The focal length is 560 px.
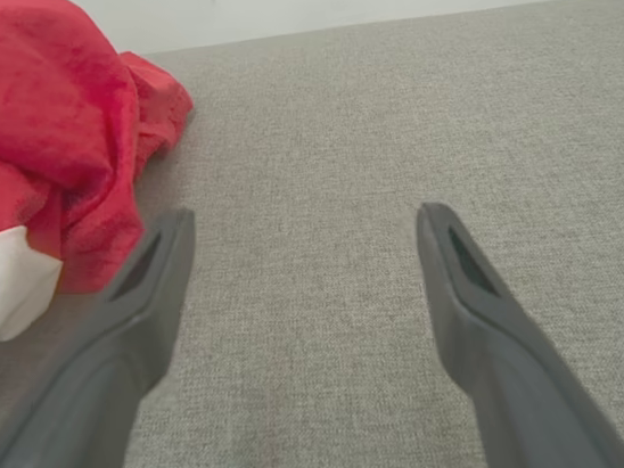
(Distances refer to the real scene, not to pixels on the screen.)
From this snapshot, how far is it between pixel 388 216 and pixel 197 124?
0.15 metres

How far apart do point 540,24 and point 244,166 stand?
0.25m

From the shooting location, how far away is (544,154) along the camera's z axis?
25.5 centimetres

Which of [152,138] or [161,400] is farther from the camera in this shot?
[152,138]

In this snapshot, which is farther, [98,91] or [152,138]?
[152,138]

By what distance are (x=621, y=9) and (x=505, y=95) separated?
6.99 inches

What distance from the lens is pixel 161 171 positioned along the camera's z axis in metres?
0.29

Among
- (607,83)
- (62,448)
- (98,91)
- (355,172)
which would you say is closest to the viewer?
(62,448)

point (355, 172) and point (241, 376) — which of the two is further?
point (355, 172)

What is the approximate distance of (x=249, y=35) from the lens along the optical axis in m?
0.64

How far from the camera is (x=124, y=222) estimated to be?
0.22 m

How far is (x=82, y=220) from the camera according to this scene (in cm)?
21.2

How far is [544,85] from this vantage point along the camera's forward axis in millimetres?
304

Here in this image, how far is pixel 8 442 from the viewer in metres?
0.07

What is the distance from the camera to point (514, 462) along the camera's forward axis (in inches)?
2.71

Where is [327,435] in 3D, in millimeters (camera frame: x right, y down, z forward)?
(5, 63, 176)

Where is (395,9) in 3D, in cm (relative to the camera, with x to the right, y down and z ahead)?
(9.4, -25.3, 61.3)

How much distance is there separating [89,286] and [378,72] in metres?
0.22

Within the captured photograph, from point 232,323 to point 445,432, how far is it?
0.09m

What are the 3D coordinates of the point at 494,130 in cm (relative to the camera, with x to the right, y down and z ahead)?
(9.2, -5.2, 27.5)

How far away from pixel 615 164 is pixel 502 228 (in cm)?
6.8

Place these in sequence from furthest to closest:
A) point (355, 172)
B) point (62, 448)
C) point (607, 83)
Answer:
point (607, 83)
point (355, 172)
point (62, 448)

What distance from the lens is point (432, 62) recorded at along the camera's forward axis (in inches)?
13.80
